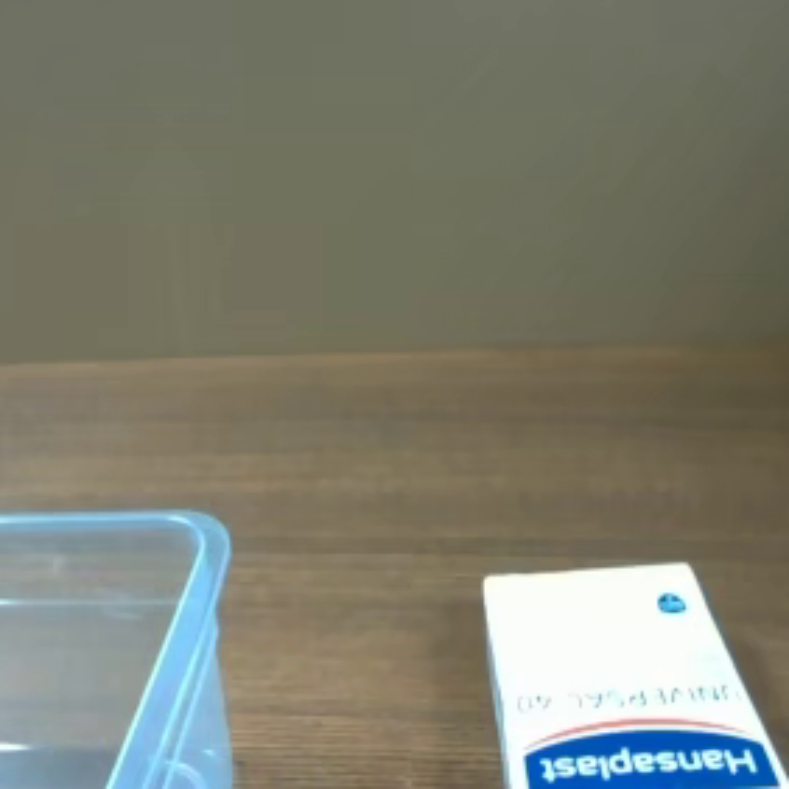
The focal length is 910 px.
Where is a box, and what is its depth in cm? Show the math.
Location: (630, 734)
Endpoints: (498, 728), (748, 698)
Apparent size = √((748 − 498)² + (728 − 698)²) = 252 px
Real size ≈ 8.0 cm
Depth = focal length × real size / apparent size = 910 × 8.0 / 252 = 28.9 cm
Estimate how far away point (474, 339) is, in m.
0.636
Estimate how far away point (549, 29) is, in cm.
54.0
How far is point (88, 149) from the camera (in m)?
0.587
